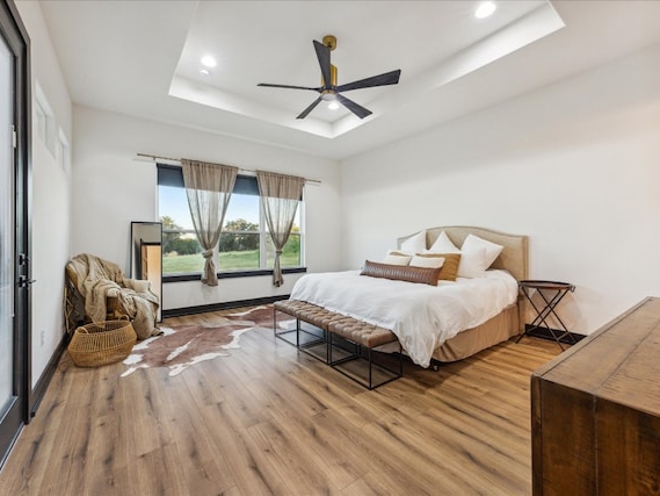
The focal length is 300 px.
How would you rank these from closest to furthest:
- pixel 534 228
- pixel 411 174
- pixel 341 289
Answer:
pixel 341 289 < pixel 534 228 < pixel 411 174

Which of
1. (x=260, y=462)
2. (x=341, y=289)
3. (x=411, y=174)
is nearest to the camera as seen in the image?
(x=260, y=462)

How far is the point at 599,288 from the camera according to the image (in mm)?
3233

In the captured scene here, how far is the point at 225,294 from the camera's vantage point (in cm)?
487

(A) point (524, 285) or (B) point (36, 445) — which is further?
(A) point (524, 285)

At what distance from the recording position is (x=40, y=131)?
243 centimetres

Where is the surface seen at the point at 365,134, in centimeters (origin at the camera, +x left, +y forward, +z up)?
(-57, 493, 184)

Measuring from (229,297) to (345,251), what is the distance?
253cm

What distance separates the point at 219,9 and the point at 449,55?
237 cm

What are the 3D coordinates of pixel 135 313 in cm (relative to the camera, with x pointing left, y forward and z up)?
(213, 323, -71)

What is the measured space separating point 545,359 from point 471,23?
3195 mm

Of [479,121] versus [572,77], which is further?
[479,121]

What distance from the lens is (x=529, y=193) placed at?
12.2ft

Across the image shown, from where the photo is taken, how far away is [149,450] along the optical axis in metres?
1.57

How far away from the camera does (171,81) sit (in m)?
3.28

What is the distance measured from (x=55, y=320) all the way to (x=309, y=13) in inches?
140

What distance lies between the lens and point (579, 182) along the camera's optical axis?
3.36 m

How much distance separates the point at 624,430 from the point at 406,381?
74.9 inches

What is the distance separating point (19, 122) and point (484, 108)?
15.3 feet

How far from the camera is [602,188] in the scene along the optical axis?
322 centimetres

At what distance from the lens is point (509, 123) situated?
387 cm

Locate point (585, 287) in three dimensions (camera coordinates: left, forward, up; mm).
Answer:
(-2708, 3322, -418)

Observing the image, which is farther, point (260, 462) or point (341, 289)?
point (341, 289)
